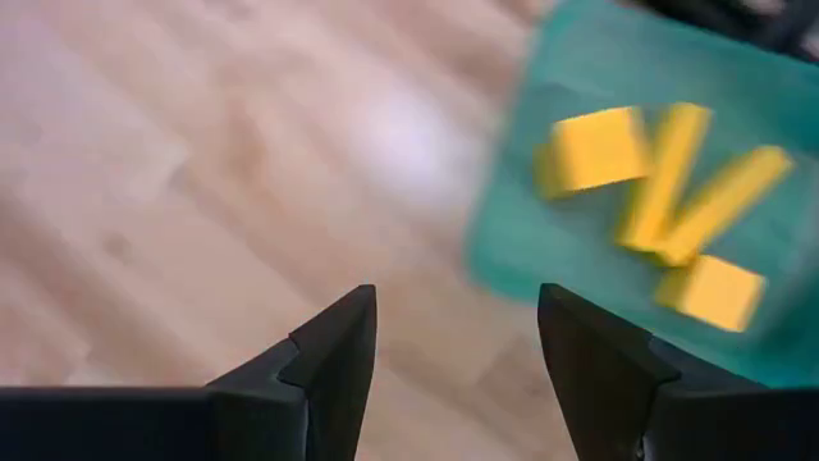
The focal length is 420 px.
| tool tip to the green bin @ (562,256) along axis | 114 millimetres |
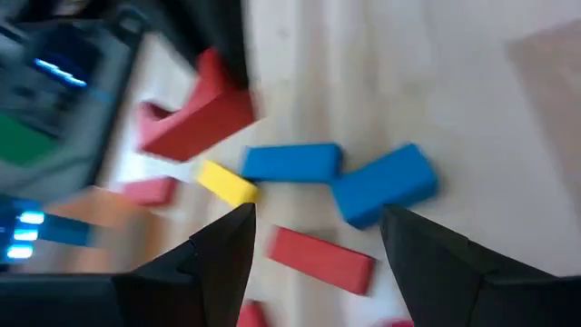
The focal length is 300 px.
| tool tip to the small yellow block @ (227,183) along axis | 152 millimetres |
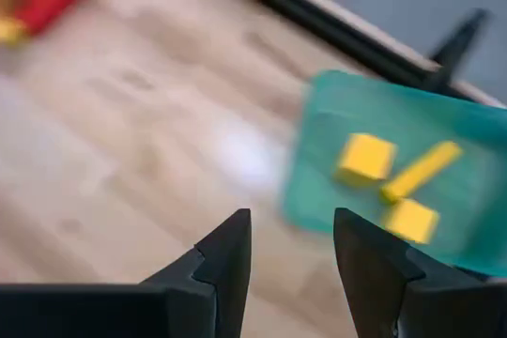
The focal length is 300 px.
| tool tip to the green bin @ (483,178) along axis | 172 millimetres |
